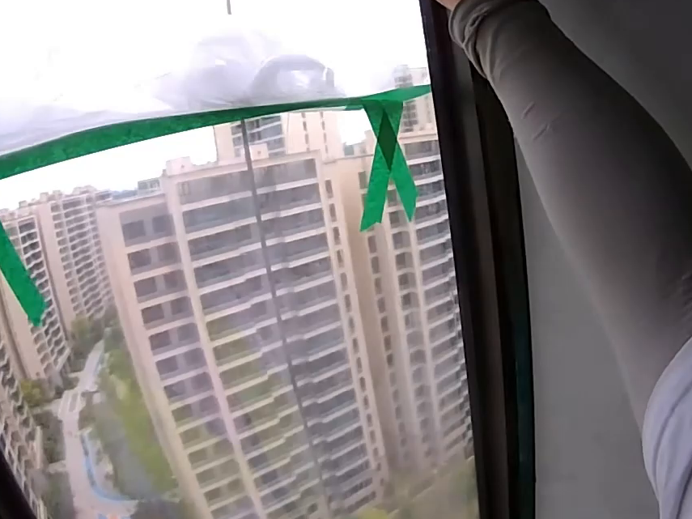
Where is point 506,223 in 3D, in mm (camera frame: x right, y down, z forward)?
(145, -32, 435)

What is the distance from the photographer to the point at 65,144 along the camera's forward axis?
328mm

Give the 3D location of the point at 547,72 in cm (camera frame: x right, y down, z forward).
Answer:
(10.8, -10.1, 24.2)

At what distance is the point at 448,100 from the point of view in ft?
1.441

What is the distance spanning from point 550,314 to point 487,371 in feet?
0.305

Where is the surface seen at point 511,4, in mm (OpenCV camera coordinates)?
(96, -151, 257)

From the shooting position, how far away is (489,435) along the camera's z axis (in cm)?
50.4

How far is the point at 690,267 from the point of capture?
0.186 meters

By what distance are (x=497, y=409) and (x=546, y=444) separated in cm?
6.6

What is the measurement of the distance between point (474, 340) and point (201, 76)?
35.5 cm

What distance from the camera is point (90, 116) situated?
0.364 meters

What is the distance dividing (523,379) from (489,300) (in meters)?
0.094

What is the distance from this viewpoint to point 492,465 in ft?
1.675

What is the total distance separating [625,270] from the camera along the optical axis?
0.214 m

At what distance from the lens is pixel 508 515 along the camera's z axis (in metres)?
0.513

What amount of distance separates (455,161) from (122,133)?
29.6 cm

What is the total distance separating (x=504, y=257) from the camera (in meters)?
0.445
